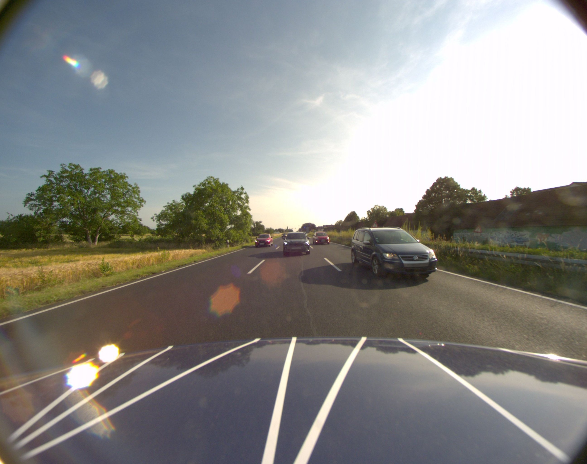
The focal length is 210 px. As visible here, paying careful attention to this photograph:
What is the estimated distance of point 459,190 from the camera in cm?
3435

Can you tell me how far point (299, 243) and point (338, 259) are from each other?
13.0ft

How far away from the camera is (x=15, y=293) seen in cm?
670

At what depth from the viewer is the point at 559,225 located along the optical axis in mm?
20064

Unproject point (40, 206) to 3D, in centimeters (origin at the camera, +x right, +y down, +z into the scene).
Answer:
(-2848, -311, 2312)

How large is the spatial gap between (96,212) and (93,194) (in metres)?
2.51

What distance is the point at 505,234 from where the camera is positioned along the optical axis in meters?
25.6

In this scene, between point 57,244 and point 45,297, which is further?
point 57,244

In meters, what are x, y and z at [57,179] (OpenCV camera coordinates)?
(-27.20, -6.27, 23.66)

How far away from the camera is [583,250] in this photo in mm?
18572

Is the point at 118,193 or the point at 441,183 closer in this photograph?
the point at 118,193

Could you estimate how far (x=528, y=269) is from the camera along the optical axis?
597 cm

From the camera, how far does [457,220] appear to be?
33930mm

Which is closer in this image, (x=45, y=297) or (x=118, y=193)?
(x=45, y=297)

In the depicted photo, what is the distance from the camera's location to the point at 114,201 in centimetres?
2709

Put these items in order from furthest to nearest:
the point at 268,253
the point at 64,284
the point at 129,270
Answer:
1. the point at 268,253
2. the point at 129,270
3. the point at 64,284

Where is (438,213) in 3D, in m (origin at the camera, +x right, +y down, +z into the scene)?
(24.56, -3.46, 35.18)

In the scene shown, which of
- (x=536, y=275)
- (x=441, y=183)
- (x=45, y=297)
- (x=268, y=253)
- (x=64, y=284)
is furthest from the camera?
(x=441, y=183)

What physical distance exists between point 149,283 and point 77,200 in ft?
84.6

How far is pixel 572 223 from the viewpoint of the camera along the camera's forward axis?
19203 mm

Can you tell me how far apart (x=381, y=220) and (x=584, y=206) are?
166 feet

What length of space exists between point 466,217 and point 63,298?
143 feet

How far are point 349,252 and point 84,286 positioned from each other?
1051 centimetres
